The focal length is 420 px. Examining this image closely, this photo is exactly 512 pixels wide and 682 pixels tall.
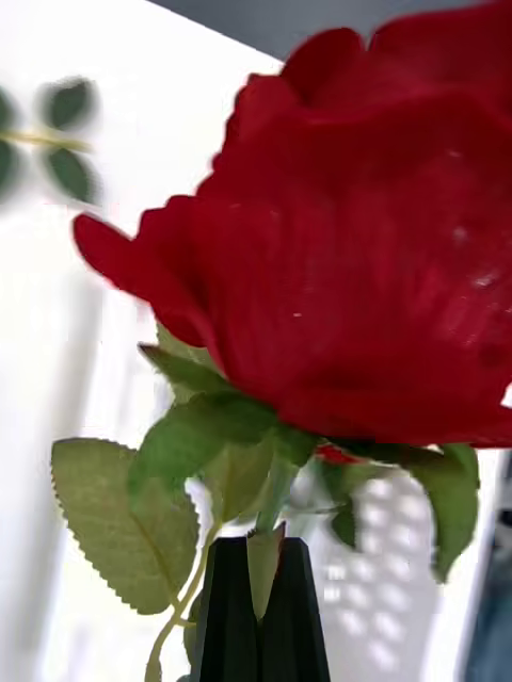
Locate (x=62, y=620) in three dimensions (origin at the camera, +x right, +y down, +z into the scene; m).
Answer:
(-0.142, 0.211, 0.313)

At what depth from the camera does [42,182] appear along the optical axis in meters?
0.291

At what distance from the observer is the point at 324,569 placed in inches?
15.24

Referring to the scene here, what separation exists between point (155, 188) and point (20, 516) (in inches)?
10.34

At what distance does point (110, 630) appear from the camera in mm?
326

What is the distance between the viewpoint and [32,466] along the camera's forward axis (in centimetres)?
30.4

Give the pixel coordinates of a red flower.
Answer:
[363,265]

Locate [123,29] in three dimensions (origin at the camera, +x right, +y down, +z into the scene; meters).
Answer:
(-0.092, -0.226, 0.299)

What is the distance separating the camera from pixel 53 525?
12.28 inches

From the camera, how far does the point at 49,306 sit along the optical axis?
29.9cm

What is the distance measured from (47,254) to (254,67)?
0.218 meters

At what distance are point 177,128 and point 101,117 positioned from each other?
5.5cm

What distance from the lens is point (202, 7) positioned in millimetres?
322

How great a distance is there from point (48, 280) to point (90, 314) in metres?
0.037

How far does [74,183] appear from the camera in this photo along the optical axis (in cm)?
29.4
